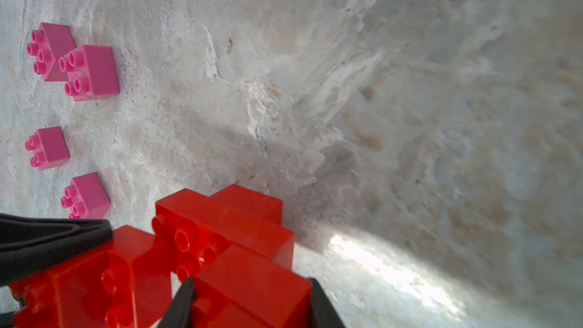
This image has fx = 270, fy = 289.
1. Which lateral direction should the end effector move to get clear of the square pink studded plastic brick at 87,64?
Right.
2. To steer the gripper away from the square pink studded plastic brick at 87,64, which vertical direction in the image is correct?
Down.
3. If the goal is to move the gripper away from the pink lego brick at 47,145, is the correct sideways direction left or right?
Right.
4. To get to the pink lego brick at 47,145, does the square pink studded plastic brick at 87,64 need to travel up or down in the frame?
Down.
